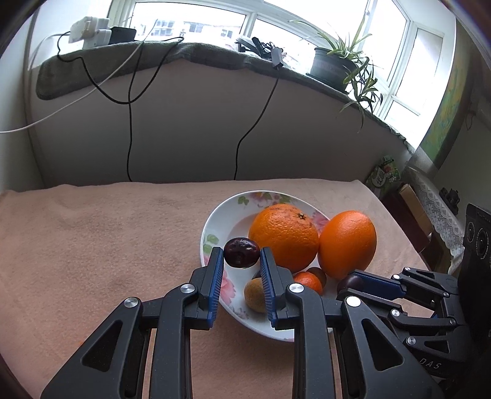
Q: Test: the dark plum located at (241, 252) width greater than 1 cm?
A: Yes.
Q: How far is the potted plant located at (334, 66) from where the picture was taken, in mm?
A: 374 mm.
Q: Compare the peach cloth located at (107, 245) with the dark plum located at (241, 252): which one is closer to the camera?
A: The dark plum.
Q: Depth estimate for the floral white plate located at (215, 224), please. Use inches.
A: 7.4 in.
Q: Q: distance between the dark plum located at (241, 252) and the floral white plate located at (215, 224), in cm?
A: 7.7 cm.
